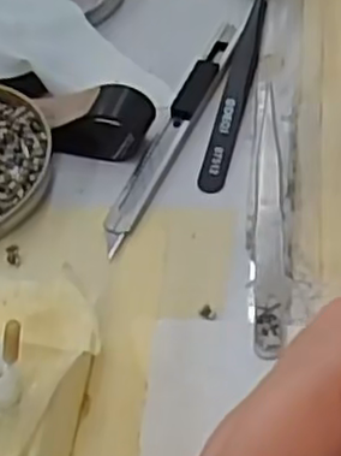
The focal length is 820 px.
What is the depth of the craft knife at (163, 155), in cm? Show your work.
Edges: (233, 25), (108, 245)
Actual size across the view ≈ 10.3 cm
Size in the image = √((233 - 108)² + (245 - 25)²) = 253 px
Distance from the camera = focal length · actual size / size in the image = 820 · 10.3 / 253 = 33.4 cm
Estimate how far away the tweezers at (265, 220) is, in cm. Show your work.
Edges: (265, 82), (270, 358)
Actual size across the view ≈ 10.2 cm
Size in the image = √((270 - 265)² + (358 - 82)²) = 276 px
Distance from the camera = focal length · actual size / size in the image = 820 · 10.2 / 276 = 30.3 cm
